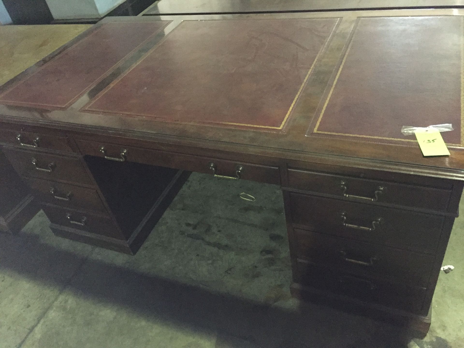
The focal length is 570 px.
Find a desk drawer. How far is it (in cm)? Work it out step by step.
Location: (182, 162)
Edge pixels: (77, 145), (279, 176)
Apparent size = sqrt((279 - 77)**2 + (176 - 145)**2) = 204 px
Physical size ~ 57.2 cm
Distance from the camera = focal length * physical size / apparent size = 570 * 57.2 / 204 = 159.8 cm
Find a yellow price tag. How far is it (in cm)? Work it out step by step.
Location: (432, 143)
Edge pixels: (416, 132), (448, 155)
Apparent size = sqrt((448 - 416)**2 + (155 - 132)**2) = 39 px
Physical size ~ 9.4 cm
Distance from the camera = focal length * physical size / apparent size = 570 * 9.4 / 39 = 137.4 cm
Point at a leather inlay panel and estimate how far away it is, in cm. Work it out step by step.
Location: (222, 74)
Edge pixels: (83, 109), (322, 47)
Apparent size = sqrt((322 - 83)**2 + (109 - 47)**2) = 247 px
Physical size ~ 76.3 cm
Distance from the camera = focal length * physical size / apparent size = 570 * 76.3 / 247 = 176.1 cm
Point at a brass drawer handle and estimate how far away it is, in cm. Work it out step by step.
Location: (376, 192)
Edge pixels: (340, 188), (384, 192)
Apparent size = sqrt((384 - 340)**2 + (192 - 188)**2) = 44 px
Physical size ~ 11.0 cm
Distance from the camera = focal length * physical size / apparent size = 570 * 11.0 / 44 = 142.5 cm
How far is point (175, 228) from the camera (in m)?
2.27
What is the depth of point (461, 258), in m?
1.93
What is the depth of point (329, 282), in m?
1.76
